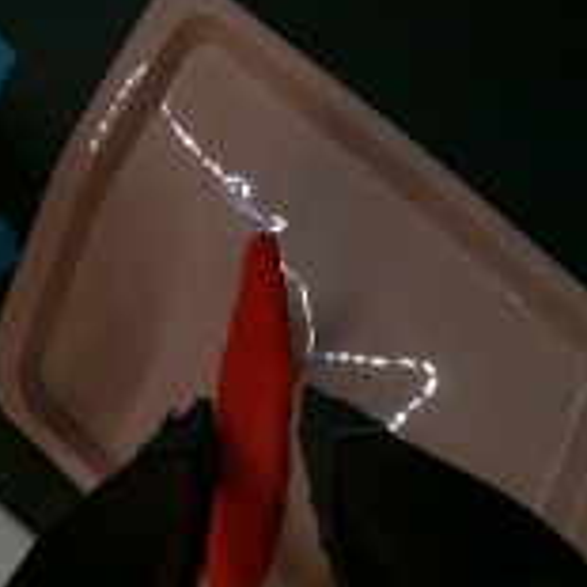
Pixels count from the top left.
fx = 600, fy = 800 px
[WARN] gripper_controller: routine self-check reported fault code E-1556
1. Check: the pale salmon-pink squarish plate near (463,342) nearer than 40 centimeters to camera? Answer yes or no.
yes
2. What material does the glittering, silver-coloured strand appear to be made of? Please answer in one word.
Metal
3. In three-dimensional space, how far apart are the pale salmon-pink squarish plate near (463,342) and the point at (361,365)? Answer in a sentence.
distance from the pale salmon-pink squarish plate near (463,342) to the point at (361,365) is roughly 3.7 centimeters
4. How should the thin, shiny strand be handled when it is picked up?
It should be grasped gently and lifted slowly to avoid tangling or breaking it.
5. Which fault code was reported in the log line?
The reported fault code was E-1556.
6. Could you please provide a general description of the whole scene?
A pinkish tray with a raised rim rests on a dark surface, and a thin, shiny silver strand resembling a chain lies across it. A long, tapered red object extends over the tray between the dark fingers of a gripper. Small patches of blue are visible at the left edge of the view.
